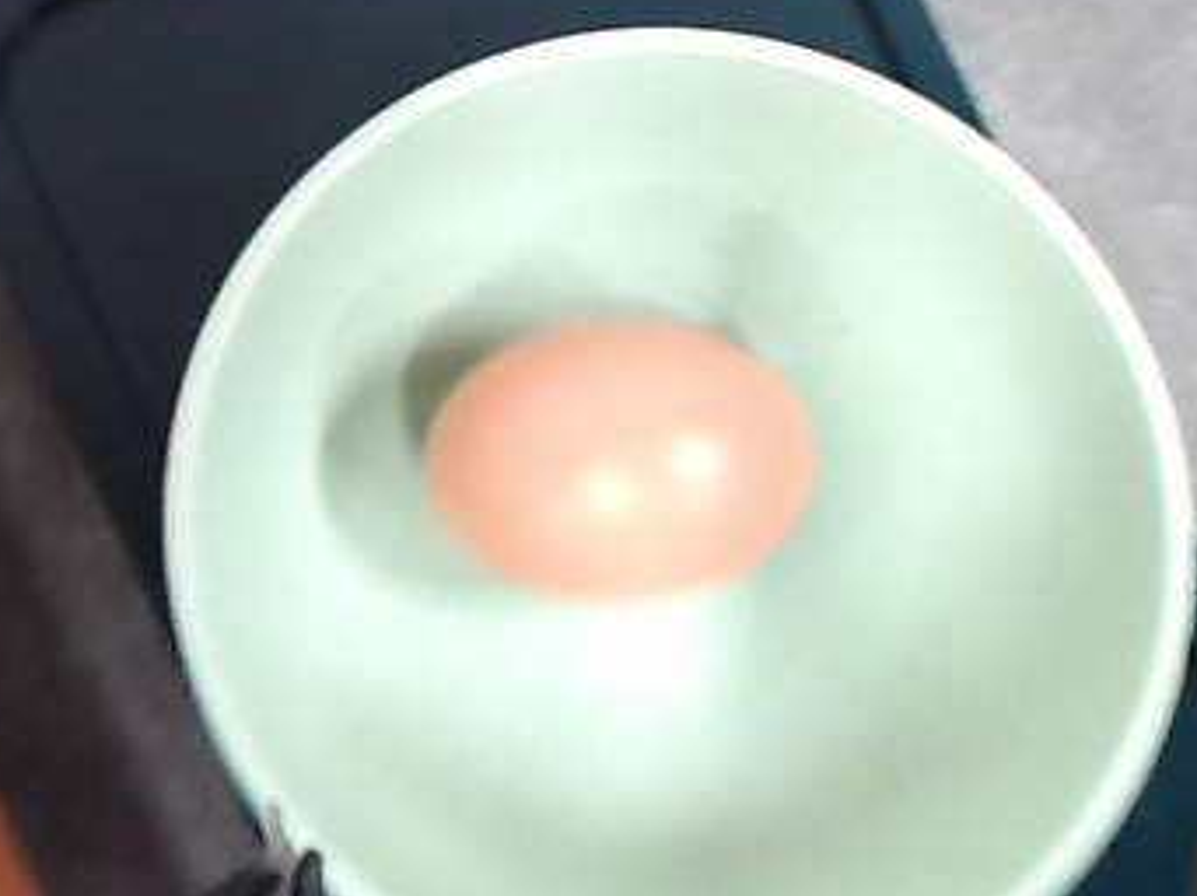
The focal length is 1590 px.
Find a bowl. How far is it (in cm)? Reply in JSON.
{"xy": [733, 817], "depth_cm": 24.7}
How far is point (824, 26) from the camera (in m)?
0.29
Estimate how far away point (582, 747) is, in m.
0.25
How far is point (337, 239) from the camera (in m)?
0.21
